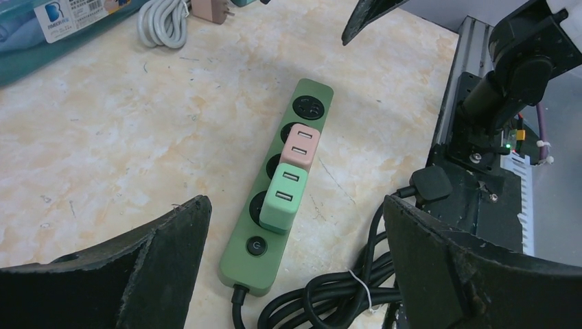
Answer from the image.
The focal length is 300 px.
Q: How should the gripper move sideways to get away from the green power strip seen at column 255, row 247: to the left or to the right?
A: right
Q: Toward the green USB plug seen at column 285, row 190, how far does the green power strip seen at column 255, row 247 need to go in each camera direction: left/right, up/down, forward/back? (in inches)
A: right by 1.0 in, up by 1.9 in, back by 0.8 in
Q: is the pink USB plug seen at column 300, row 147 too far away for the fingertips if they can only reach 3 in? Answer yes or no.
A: yes
